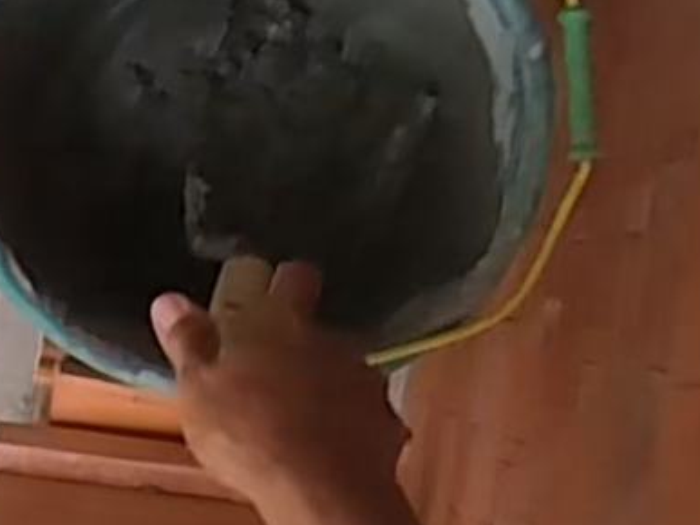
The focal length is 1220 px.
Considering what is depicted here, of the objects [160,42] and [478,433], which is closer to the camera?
[160,42]

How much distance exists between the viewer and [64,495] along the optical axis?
755 mm

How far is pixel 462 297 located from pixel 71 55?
0.968 ft

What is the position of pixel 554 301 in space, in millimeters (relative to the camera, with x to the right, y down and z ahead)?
(205, 39, 1271)

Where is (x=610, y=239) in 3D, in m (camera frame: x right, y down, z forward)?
(0.236, -0.021, 1.150)

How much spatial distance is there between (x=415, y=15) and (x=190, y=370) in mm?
328

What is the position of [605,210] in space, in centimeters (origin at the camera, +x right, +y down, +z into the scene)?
(23.4, -4.8, 116.4)

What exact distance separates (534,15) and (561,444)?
661mm

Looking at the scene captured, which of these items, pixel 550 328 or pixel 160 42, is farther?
pixel 550 328

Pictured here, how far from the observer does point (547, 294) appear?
128.8cm

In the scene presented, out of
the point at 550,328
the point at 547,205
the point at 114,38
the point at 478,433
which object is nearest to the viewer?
the point at 547,205

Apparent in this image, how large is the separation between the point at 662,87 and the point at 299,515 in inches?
29.64

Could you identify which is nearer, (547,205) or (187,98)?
(547,205)

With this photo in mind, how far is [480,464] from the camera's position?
143.4cm

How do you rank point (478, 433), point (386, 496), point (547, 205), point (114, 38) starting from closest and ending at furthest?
1. point (386, 496)
2. point (547, 205)
3. point (114, 38)
4. point (478, 433)

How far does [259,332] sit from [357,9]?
33.9 centimetres

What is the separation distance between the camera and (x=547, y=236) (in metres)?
0.630

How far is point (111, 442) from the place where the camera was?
76.4cm

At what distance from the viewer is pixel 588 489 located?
3.726 ft

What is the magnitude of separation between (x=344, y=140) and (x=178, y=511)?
10.01 inches

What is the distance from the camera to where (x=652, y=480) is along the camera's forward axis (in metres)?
1.021

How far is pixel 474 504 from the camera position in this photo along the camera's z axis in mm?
1442

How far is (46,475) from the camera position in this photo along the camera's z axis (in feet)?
2.463
